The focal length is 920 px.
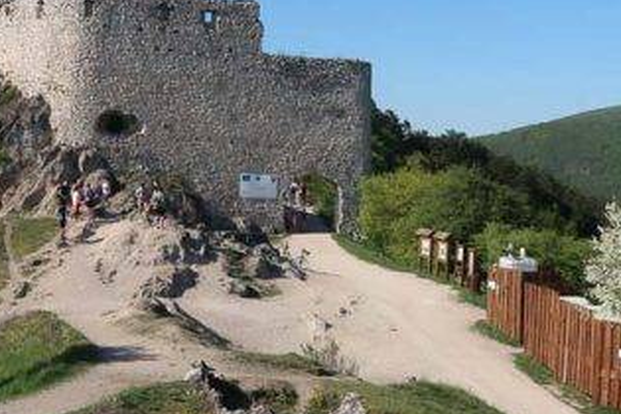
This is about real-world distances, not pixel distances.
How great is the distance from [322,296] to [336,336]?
3404 millimetres

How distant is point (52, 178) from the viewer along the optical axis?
1317 inches

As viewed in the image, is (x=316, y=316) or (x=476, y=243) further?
(x=476, y=243)

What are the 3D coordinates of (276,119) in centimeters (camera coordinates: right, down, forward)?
(-139, -356, 3718)

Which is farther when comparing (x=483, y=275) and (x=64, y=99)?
(x=64, y=99)

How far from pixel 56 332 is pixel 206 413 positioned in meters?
6.05

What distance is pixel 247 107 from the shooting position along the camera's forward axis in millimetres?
36738

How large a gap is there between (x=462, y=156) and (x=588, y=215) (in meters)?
8.96

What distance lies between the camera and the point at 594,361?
1889 cm

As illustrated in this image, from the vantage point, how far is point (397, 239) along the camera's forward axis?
33765 mm

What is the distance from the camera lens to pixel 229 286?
83.3 feet

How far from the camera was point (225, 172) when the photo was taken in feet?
120

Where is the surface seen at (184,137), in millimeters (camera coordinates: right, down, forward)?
(-4998, -2769, 35897)

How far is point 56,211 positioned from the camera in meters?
32.4

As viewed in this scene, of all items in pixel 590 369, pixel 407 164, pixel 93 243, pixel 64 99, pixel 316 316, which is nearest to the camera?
pixel 590 369

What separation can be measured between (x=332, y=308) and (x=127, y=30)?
16334 mm

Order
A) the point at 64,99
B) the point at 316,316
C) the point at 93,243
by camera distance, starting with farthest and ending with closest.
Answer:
1. the point at 64,99
2. the point at 93,243
3. the point at 316,316

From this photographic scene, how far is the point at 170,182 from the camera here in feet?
115

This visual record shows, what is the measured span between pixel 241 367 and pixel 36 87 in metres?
22.6

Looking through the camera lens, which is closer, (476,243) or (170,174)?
(476,243)

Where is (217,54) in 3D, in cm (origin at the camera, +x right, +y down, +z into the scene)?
(-371, -611, 3626)

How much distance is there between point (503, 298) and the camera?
23.3m

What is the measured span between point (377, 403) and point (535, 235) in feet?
43.8
